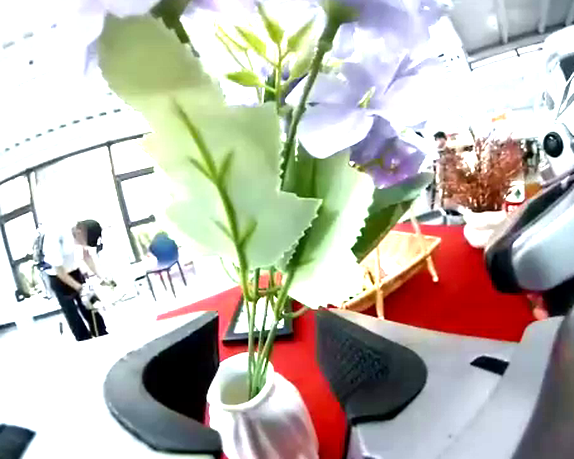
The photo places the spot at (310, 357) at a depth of 0.22 m.
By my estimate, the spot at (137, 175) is 2.55 m from the camera.
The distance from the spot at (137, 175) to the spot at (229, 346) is 3.48 m.
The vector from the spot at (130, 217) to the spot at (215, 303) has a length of 3.22 m.
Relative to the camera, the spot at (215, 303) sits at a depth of 0.40 m.
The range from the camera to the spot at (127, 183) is 2.47 m.
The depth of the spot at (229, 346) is 0.26 m.
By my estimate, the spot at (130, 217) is 2.54 m from the camera.
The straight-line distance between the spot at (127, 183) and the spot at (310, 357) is 3.60 m.
